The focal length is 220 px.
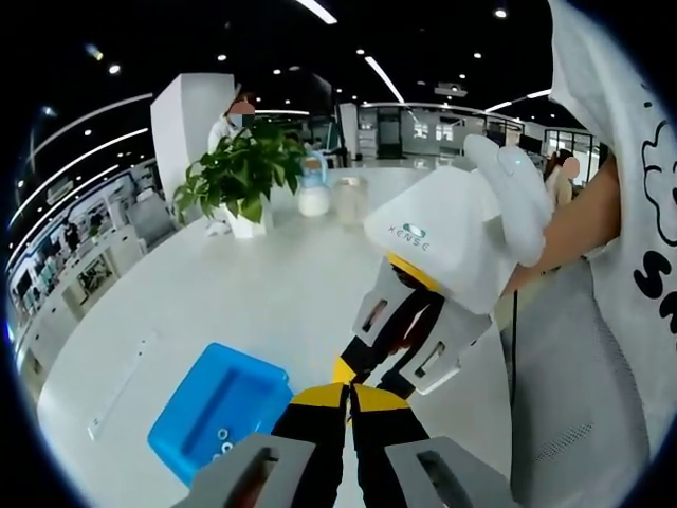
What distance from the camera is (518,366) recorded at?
0.22m

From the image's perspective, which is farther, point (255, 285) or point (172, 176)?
point (172, 176)

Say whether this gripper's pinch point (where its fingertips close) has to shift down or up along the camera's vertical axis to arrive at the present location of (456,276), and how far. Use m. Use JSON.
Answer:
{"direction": "up", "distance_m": 0.058}

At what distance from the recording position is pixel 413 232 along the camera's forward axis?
4.01 inches

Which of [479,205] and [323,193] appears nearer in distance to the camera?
[479,205]

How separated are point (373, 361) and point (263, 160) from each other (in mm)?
512

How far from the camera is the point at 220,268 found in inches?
19.31

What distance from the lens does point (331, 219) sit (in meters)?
0.66

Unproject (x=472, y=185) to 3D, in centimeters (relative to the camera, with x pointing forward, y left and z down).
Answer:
(9.8, -6.2, -4.6)

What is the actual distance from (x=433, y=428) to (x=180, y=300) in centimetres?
52.9

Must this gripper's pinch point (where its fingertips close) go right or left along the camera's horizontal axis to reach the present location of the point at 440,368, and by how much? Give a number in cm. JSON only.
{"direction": "right", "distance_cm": 5.8}

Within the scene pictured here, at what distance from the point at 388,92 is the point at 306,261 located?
526.1 cm

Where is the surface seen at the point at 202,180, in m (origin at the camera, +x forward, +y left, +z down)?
(0.441, 0.376, -0.238)

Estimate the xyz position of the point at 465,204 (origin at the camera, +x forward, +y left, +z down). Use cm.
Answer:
(9.7, -5.6, -3.4)

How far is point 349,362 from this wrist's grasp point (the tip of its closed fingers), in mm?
56

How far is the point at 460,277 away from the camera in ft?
0.32

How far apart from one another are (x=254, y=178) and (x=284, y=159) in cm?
8.9

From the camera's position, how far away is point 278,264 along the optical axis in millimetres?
480

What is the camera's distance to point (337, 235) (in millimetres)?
568

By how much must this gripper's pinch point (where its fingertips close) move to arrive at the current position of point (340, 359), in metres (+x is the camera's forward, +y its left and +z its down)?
(0.060, 0.013, 0.010)

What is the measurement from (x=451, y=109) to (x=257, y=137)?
5.33 m

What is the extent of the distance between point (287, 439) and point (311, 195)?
2.214ft

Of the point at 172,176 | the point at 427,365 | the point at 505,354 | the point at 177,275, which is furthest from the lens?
the point at 172,176

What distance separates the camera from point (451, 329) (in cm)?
13.9

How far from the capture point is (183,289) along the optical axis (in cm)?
43.1

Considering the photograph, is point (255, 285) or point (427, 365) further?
point (255, 285)

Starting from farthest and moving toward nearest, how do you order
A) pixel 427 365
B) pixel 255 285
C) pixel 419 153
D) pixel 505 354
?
pixel 419 153, pixel 255 285, pixel 505 354, pixel 427 365
